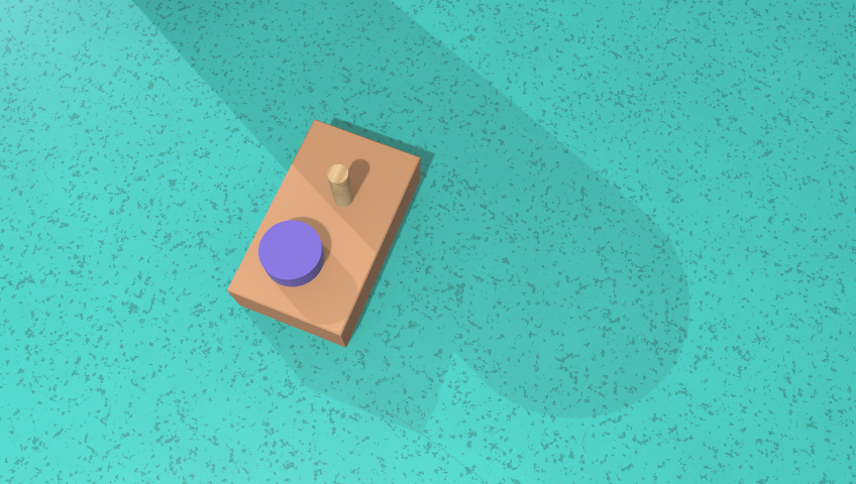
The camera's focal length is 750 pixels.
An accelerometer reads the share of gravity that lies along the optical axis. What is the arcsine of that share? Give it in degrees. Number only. 70
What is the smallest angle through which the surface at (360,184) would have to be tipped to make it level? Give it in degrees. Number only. 0
